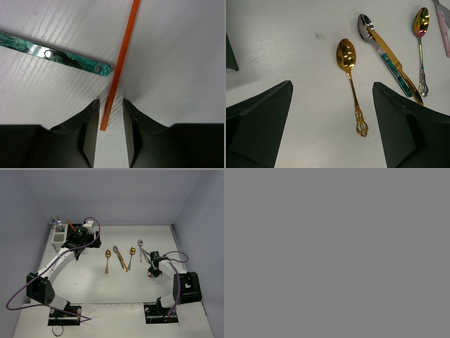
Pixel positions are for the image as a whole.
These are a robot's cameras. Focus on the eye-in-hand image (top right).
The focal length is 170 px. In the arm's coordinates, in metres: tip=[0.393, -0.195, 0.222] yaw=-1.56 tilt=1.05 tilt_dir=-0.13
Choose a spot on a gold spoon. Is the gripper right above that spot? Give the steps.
Gold spoon: at (349, 76)
Spot straight below the gripper: (311, 88)
Gap right in the image: about 0.077 m
Gap up in the image: about 0.025 m
Image right, in the arm's axes = (cos(yaw), sin(yaw)) = (cos(-1.56), sin(-1.56)) = (0.011, -1.000)
Image up, in the arm's axes = (-sin(yaw), cos(yaw)) = (1.000, 0.011)
Move = gap right * image right + gap up * image up = 0.077 * (0.011, -1.000) + 0.025 * (1.000, 0.011) = (0.026, -0.077) m
Target = tip + move = (0.393, -0.195) + (0.026, -0.077) = (0.419, -0.272) m
Distance to move = sqrt(0.026^2 + (-0.077)^2) = 0.081 m
Lined up (within 0.02 m)? 0.081 >= 0.02, so no
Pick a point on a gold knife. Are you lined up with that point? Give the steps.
Gold knife: at (400, 68)
Spot straight below the gripper: (311, 88)
Gap right in the image: about 0.194 m
Gap up in the image: about 0.047 m
Image right, in the arm's axes = (cos(yaw), sin(yaw)) = (cos(-1.56), sin(-1.56)) = (0.011, -1.000)
Image up, in the arm's axes = (-sin(yaw), cos(yaw)) = (1.000, 0.011)
Move = gap right * image right + gap up * image up = 0.194 * (0.011, -1.000) + 0.047 * (1.000, 0.011) = (0.049, -0.193) m
Target = tip + move = (0.393, -0.195) + (0.049, -0.193) = (0.442, -0.388) m
Distance to move = sqrt(0.049^2 + (-0.193)^2) = 0.199 m
Lined up (within 0.02 m)? 0.199 >= 0.02, so no
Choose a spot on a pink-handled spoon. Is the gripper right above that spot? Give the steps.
Pink-handled spoon: at (440, 10)
Spot straight below the gripper: (311, 88)
Gap right in the image: about 0.308 m
Gap up in the image: about 0.193 m
Image right, in the arm's axes = (cos(yaw), sin(yaw)) = (cos(-1.56), sin(-1.56)) = (0.011, -1.000)
Image up, in the arm's axes = (-sin(yaw), cos(yaw)) = (1.000, 0.011)
Move = gap right * image right + gap up * image up = 0.308 * (0.011, -1.000) + 0.193 * (1.000, 0.011) = (0.196, -0.306) m
Target = tip + move = (0.393, -0.195) + (0.196, -0.306) = (0.589, -0.501) m
Distance to move = sqrt(0.196^2 + (-0.306)^2) = 0.363 m
Lined up (within 0.02 m)? 0.363 >= 0.02, so no
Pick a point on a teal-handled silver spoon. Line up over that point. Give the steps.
Teal-handled silver spoon: at (376, 45)
Spot straight below the gripper: (311, 88)
Gap right in the image: about 0.134 m
Gap up in the image: about 0.094 m
Image right, in the arm's axes = (cos(yaw), sin(yaw)) = (cos(-1.56), sin(-1.56)) = (0.011, -1.000)
Image up, in the arm's axes = (-sin(yaw), cos(yaw)) = (1.000, 0.011)
Move = gap right * image right + gap up * image up = 0.134 * (0.011, -1.000) + 0.094 * (1.000, 0.011) = (0.095, -0.133) m
Target = tip + move = (0.393, -0.195) + (0.095, -0.133) = (0.488, -0.328) m
Distance to move = sqrt(0.095^2 + (-0.133)^2) = 0.163 m
Lined up before the move (within 0.02 m)? 0.163 >= 0.02, so no
